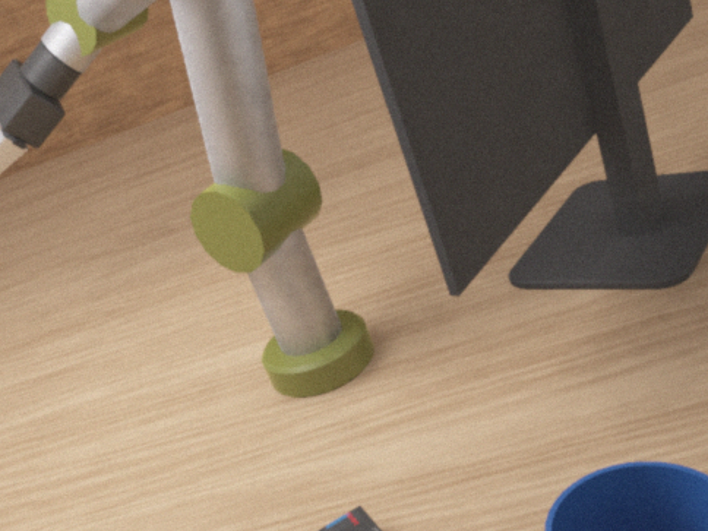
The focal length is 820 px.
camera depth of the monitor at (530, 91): 68.0 centimeters
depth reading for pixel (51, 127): 99.0 centimeters
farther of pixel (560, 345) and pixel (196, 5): pixel (560, 345)
